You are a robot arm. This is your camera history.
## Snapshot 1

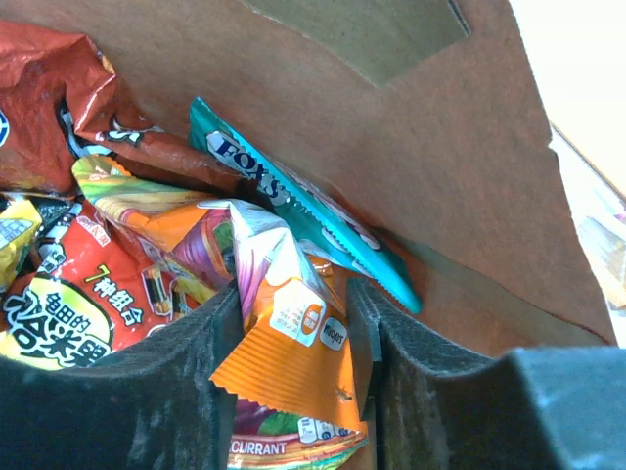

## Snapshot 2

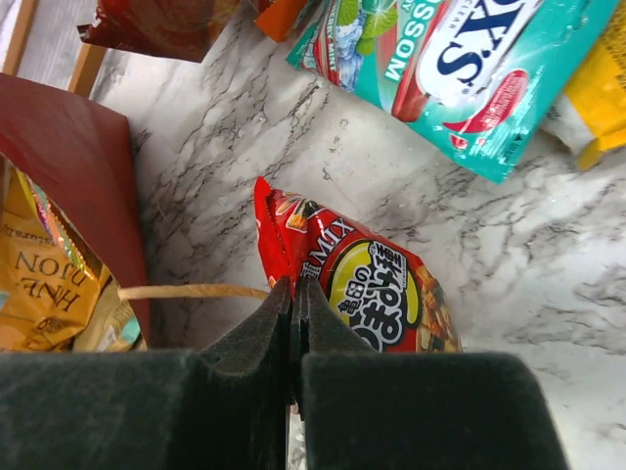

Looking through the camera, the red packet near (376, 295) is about 15.5 centimetres away.
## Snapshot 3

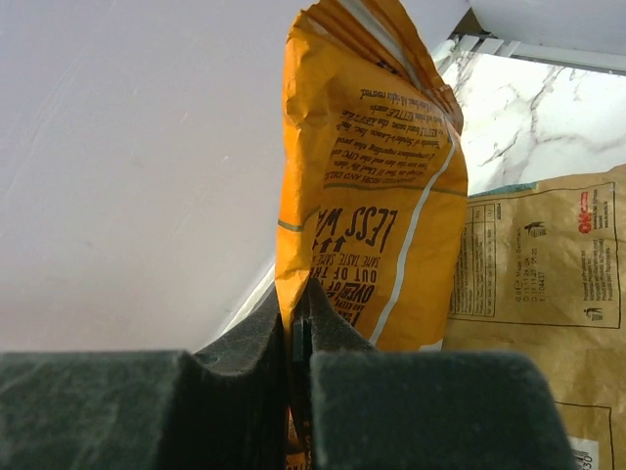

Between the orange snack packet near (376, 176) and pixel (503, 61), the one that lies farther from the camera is pixel (503, 61).
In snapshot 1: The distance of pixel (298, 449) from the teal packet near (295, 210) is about 10.7 centimetres.
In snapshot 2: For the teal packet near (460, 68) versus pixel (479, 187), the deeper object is pixel (479, 187).
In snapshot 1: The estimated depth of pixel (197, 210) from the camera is 13.6 centimetres.
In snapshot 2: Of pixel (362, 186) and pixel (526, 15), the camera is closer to pixel (526, 15).
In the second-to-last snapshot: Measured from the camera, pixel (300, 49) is 26.5 centimetres away.
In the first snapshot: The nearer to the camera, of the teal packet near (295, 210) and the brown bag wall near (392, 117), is the brown bag wall.
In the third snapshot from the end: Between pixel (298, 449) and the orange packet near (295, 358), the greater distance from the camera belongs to pixel (298, 449).
